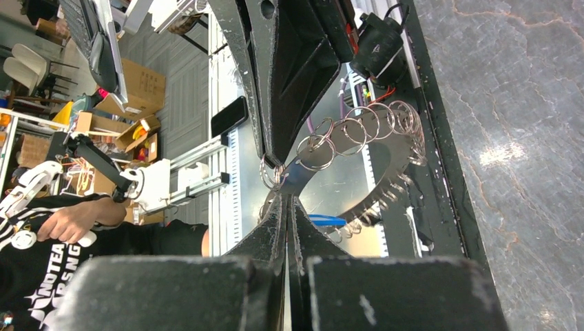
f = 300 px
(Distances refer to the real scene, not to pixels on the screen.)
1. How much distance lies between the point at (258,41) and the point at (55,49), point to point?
~20.1 ft
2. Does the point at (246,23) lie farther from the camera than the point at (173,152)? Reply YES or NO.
NO
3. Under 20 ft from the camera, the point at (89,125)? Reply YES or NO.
YES
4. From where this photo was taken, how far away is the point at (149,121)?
~9.1 ft
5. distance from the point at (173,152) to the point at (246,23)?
~8.6 ft
